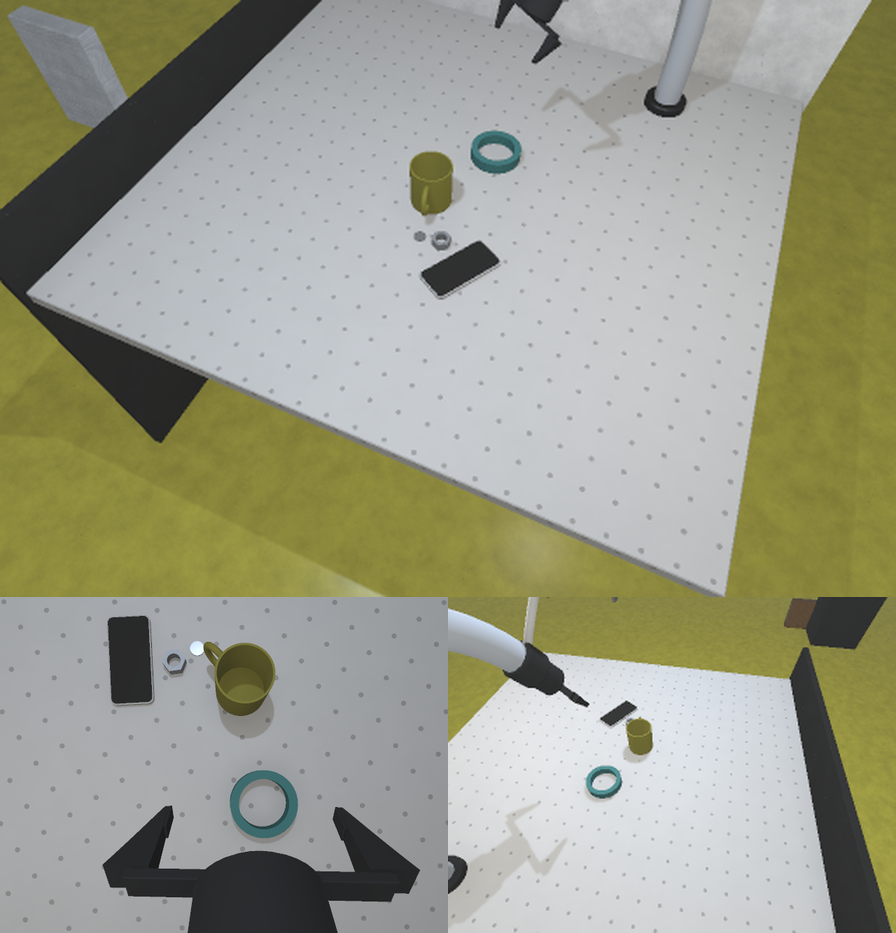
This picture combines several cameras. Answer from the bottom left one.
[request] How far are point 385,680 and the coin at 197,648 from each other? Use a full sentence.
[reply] The straight-line distance between point 385,680 and the coin at 197,648 is 0.308 m.
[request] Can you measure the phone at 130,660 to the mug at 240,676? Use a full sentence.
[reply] As the crow flies, the phone at 130,660 to the mug at 240,676 is 0.176 m.
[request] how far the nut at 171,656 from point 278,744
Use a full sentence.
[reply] The nut at 171,656 and point 278,744 sit about 0.220 m from each other.
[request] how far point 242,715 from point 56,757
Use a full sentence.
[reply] The distance from point 242,715 to point 56,757 is 0.304 m.
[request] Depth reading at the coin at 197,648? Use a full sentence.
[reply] The range from the camera to the coin at 197,648 is 0.475 m.
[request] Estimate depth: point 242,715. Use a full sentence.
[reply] Looking through the camera, point 242,715 is about 0.473 m away.
